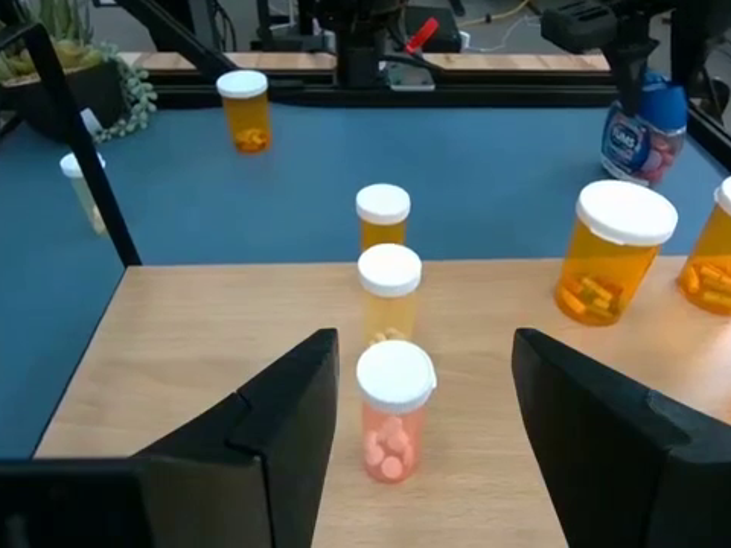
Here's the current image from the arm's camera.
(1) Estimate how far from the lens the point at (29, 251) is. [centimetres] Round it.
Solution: 38 cm from the camera.
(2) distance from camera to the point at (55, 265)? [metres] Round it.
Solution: The point at (55, 265) sits about 0.37 m away.
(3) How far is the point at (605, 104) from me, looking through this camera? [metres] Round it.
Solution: Estimated at 0.57 m.
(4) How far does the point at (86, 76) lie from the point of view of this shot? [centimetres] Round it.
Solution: Its depth is about 46 cm.
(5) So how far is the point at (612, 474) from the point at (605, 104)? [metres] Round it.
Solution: They're about 0.61 m apart.
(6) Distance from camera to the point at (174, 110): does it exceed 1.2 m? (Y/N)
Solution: N
